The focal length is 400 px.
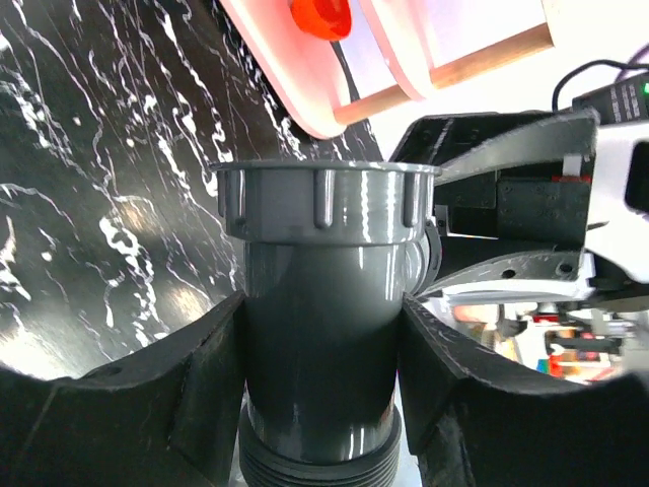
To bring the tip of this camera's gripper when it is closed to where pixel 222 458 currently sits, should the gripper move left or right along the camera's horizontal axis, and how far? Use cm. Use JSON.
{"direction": "left", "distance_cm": 2.6}

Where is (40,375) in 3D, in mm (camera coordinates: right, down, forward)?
(-225, 101, 307)

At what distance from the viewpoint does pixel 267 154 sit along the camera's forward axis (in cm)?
54.9

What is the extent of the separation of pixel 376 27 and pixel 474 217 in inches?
11.36

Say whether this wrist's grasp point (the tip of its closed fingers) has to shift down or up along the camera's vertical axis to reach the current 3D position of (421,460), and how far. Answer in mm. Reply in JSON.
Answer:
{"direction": "down", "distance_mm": 36}

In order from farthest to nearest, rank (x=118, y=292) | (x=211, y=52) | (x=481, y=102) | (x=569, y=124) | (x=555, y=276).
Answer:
(x=481, y=102)
(x=211, y=52)
(x=118, y=292)
(x=555, y=276)
(x=569, y=124)

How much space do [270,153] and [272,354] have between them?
47.3 centimetres

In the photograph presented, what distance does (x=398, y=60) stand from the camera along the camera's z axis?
18.31 inches

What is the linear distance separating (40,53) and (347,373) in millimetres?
397

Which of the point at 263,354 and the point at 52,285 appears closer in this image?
the point at 263,354

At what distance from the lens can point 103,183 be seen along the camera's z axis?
1.201 feet

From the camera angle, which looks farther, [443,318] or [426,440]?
[443,318]

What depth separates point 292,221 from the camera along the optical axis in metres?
0.10

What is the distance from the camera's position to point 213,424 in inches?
3.80

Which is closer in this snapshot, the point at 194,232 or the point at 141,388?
the point at 141,388

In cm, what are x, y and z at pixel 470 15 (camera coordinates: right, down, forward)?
(24.9, -40.1, 67.7)

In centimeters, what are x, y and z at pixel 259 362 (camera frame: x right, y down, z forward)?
(-2.0, 3.4, 11.7)

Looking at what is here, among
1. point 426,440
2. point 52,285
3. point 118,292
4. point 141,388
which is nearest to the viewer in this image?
point 141,388

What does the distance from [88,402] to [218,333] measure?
2.14 inches

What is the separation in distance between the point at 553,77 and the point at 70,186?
730mm

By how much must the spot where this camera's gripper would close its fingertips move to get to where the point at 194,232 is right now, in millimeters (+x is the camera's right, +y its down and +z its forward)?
(-144, -35, 288)

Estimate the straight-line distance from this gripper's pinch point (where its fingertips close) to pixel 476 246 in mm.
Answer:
140

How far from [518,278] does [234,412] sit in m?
0.20

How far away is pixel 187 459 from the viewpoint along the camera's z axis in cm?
7.9

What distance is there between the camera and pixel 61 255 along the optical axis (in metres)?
0.33

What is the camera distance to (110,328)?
1.157ft

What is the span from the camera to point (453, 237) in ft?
0.84
